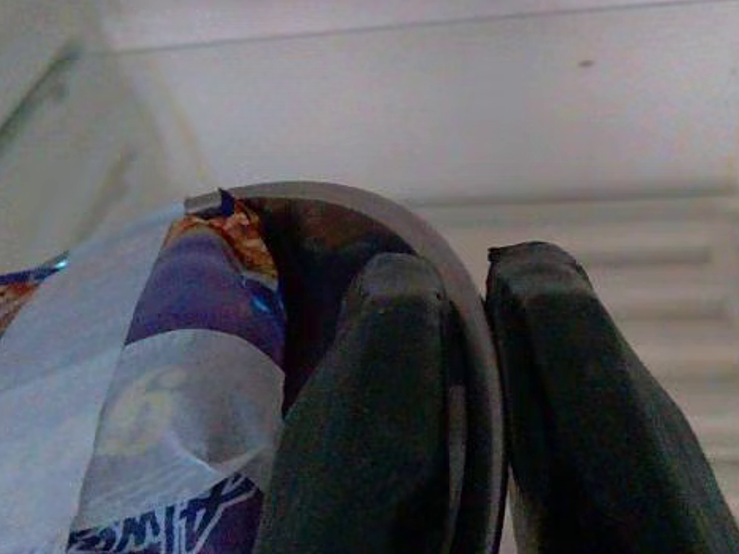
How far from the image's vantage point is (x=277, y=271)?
0.435 feet

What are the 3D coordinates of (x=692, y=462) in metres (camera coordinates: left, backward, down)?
(-0.031, -0.060, 0.018)

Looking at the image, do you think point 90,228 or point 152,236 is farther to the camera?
point 90,228

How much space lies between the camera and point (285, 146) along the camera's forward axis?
0.353m

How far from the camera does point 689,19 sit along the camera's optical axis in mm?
260

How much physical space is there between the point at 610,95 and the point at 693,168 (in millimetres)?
74

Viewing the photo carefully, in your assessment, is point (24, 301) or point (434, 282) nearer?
point (434, 282)

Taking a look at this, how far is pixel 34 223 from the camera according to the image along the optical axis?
277 millimetres

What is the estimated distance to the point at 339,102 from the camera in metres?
0.322

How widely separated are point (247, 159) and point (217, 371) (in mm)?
278

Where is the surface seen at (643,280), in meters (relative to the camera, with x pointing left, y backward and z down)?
(-0.148, -0.332, 0.002)

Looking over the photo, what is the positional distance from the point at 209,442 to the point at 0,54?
0.758 ft

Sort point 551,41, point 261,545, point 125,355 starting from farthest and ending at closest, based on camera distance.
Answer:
point 551,41 → point 125,355 → point 261,545

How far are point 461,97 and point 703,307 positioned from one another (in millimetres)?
166

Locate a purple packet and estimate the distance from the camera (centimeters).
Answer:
(157, 410), 9.7 centimeters

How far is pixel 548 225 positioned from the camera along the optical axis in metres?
0.360

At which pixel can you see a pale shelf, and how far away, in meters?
(549, 79), 0.295 meters

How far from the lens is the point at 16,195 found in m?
0.266

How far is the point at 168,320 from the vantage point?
0.111 meters
